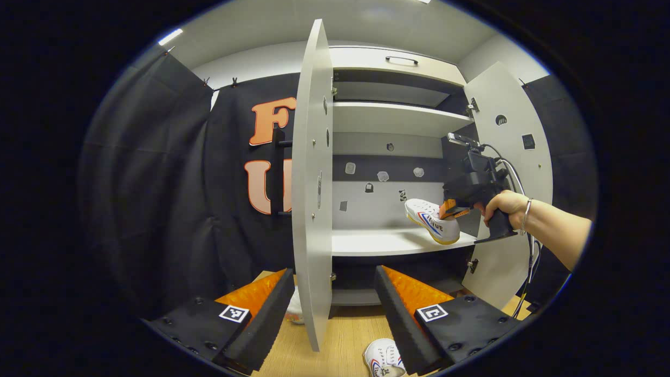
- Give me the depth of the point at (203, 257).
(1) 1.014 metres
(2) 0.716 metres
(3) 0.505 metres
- 2
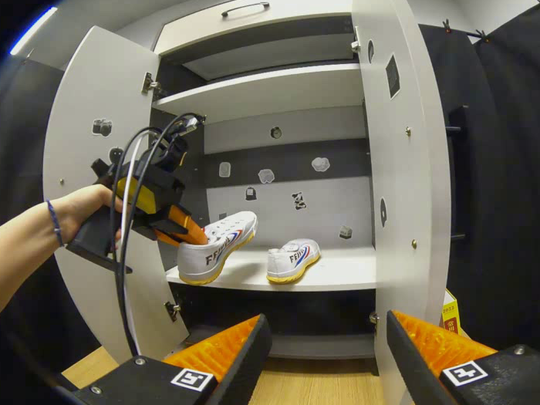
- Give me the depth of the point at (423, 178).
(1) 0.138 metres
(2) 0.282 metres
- 1
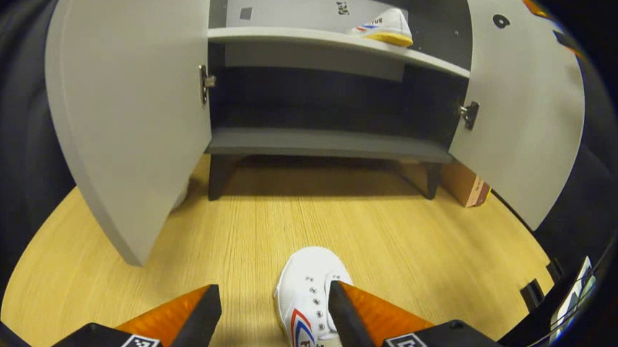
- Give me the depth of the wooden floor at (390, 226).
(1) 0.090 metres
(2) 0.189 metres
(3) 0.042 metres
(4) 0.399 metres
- 4
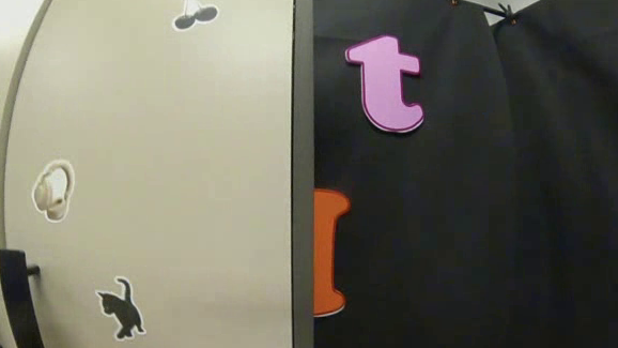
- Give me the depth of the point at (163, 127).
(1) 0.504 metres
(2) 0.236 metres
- 2
